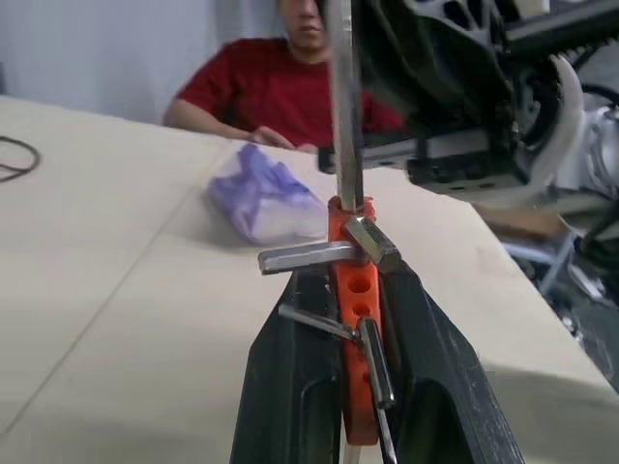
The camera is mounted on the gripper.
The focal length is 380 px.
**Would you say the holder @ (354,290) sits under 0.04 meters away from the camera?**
no

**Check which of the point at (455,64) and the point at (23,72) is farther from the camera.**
point at (23,72)

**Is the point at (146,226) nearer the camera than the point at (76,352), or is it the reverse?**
point at (76,352)

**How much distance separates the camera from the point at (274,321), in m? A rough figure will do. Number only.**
0.07

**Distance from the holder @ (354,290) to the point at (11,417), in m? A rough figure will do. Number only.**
0.22

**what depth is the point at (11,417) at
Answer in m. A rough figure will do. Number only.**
0.19

